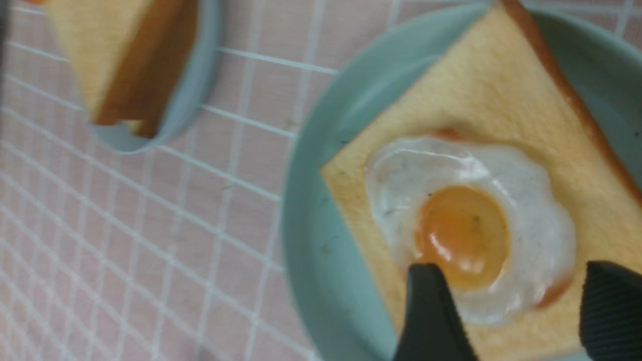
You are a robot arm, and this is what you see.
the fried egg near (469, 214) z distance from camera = 0.167 m
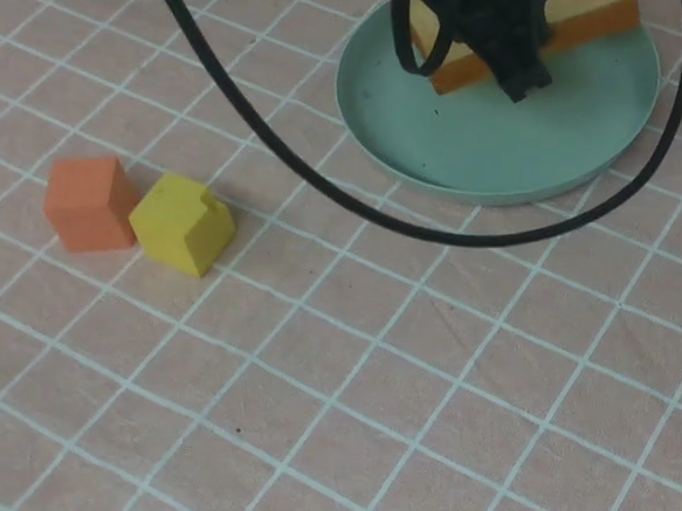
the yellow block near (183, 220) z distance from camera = 0.542 m
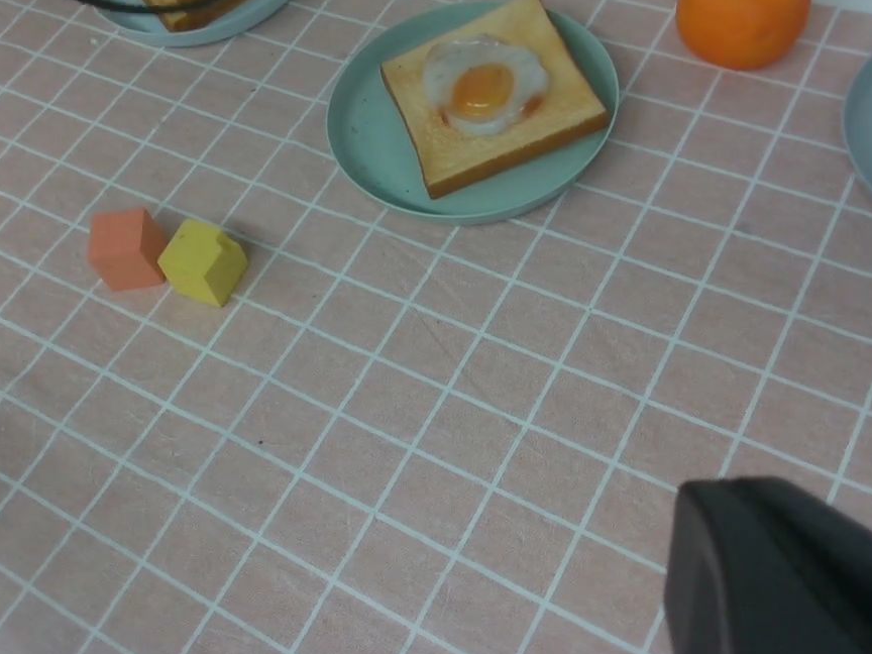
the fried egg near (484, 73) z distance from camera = 0.568 m
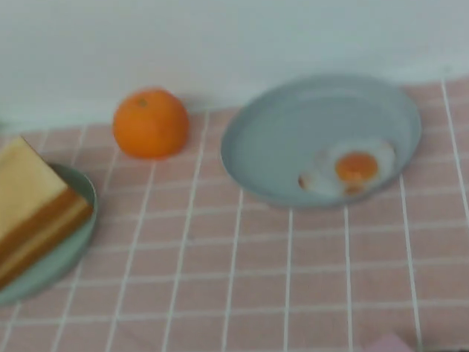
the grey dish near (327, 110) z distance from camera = 0.671 m
